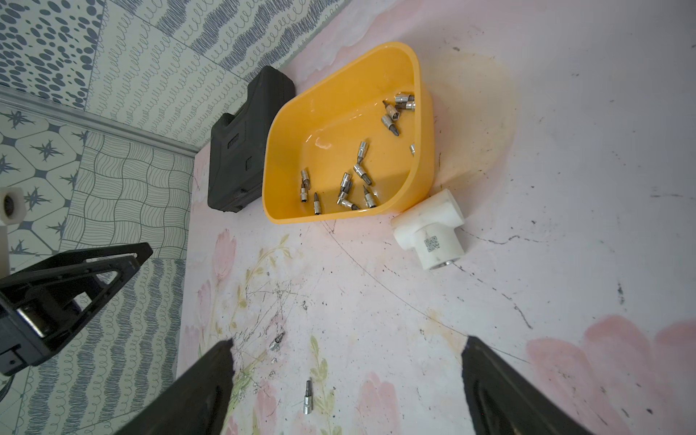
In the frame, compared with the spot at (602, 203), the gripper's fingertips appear lower.
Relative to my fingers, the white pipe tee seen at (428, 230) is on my right.
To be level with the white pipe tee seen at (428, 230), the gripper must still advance 4.9 inches.
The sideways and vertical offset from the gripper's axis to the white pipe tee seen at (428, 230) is 2.9 inches to the right and 0.9 inches down.
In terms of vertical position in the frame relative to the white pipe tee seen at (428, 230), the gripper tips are further down.
